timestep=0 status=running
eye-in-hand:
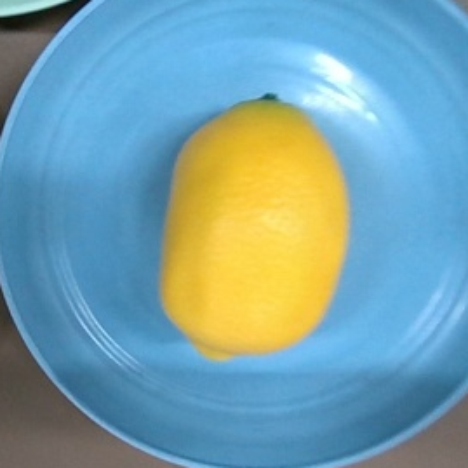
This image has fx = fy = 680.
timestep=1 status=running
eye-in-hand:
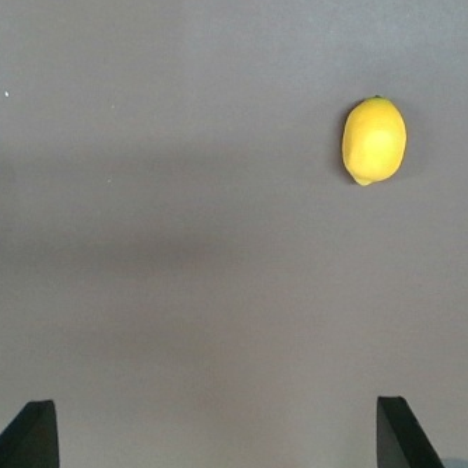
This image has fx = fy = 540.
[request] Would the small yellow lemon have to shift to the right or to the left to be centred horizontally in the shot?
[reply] left
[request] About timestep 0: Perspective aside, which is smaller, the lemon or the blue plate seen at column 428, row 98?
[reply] the lemon
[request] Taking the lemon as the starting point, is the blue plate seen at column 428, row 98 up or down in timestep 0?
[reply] up
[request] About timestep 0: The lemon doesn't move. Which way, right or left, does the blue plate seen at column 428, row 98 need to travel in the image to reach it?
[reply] left
